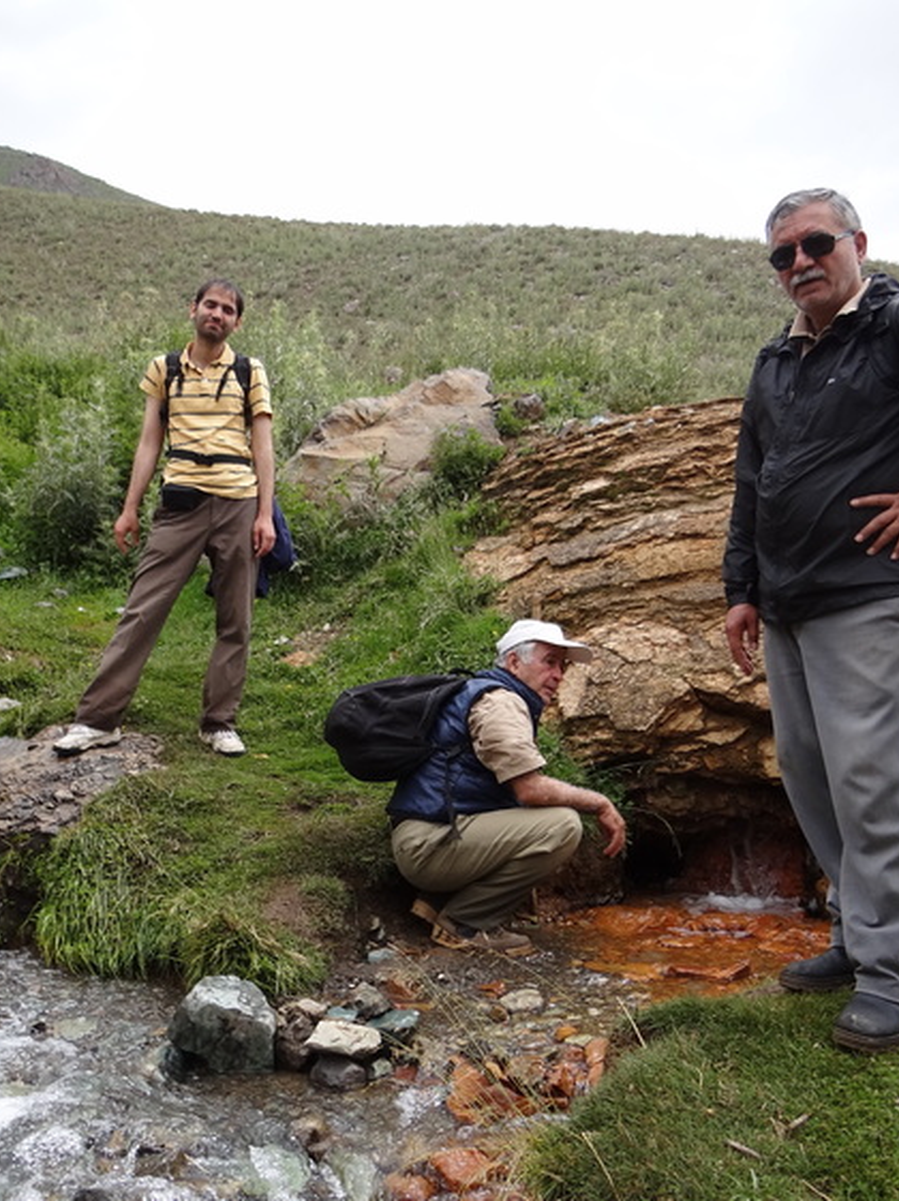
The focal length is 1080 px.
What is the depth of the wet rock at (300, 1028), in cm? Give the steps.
Edge pixels: (307, 997), (282, 1068)
Actual size ≈ 26.4 cm
Size in the image = sqrt((307 - 282)^2 + (1068 - 997)^2) = 75 px
Distance = focal length * actual size / size in the image = 1080 * 26.4 / 75 = 380.2 cm
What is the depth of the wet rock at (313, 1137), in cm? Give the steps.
Edge pixels: (316, 1115), (316, 1161)
Actual size ≈ 14.1 cm
Size in the image = 1161 - 1115 = 46 px
Distance = focal length * actual size / size in the image = 1080 * 14.1 / 46 = 331.0 cm
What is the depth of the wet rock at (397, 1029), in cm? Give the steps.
Edge pixels: (368, 1023), (420, 1023)
Actual size ≈ 18.7 cm
Size in the image = 420 - 368 = 52 px
Distance = focal length * actual size / size in the image = 1080 * 18.7 / 52 = 388.4 cm
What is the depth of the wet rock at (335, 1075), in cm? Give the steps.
Edge pixels: (309, 1069), (369, 1078)
Actual size ≈ 20.2 cm
Size in the image = sqrt((369 - 309)^2 + (1078 - 1069)^2) = 61 px
Distance = focal length * actual size / size in the image = 1080 * 20.2 / 61 = 357.6 cm
